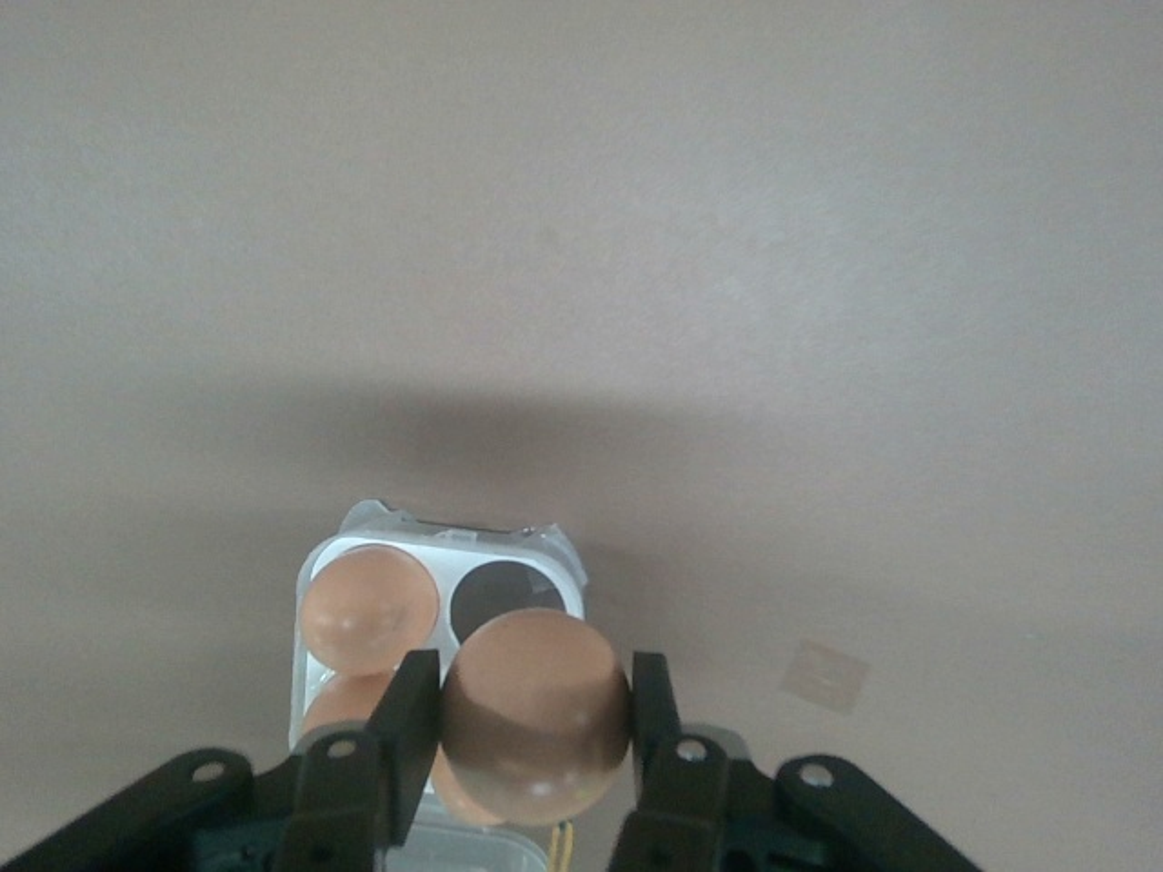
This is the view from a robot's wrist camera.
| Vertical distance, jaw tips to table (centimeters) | 11.3 |
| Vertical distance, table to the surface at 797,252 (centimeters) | 0.0 |
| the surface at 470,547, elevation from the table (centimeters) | 2.7 |
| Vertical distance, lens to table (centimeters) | 26.7 |
